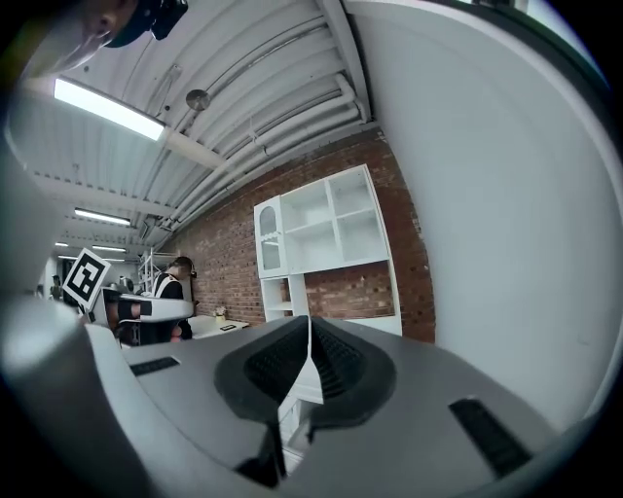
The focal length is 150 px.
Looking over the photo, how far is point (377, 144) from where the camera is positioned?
1.156 meters

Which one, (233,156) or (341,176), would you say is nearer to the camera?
(341,176)

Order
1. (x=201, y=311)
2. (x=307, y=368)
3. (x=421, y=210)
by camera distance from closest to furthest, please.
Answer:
(x=307, y=368)
(x=421, y=210)
(x=201, y=311)

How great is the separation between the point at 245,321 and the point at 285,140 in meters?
2.059

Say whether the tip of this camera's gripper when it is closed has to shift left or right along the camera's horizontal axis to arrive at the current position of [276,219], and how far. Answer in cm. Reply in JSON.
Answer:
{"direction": "left", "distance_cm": 27.5}

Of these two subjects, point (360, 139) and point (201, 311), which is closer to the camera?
point (360, 139)

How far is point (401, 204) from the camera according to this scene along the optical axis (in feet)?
3.442

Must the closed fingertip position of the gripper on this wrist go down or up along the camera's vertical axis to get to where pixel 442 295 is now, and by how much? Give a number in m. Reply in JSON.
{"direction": "down", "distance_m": 0.253}

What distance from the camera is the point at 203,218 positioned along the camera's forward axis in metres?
2.225

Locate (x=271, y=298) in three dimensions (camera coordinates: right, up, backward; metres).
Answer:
(-0.357, -0.437, -1.195)

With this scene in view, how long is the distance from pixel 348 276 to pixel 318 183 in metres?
0.773

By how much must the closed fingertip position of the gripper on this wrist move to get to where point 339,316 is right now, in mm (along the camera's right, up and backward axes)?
(231, -541, -1070)

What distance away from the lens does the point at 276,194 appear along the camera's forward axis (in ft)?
5.152

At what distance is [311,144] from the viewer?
1382 millimetres

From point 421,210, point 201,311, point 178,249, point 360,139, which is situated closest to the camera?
point 421,210

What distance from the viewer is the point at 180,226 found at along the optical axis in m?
2.631

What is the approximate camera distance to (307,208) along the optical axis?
4.241ft

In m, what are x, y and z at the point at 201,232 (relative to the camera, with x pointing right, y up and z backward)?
(-1.961, 0.247, -2.217)

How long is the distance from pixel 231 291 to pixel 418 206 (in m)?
2.199

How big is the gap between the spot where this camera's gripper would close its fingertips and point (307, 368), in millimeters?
784

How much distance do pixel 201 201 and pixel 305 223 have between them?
1.780 m

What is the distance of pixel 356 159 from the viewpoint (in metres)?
1.229

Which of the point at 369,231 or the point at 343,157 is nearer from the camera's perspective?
the point at 369,231

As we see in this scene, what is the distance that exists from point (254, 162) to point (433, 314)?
2184mm

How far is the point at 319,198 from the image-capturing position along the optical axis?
4.070ft

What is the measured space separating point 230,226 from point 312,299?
1.479m

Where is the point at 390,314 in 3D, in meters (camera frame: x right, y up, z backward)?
(0.608, -0.529, -1.013)
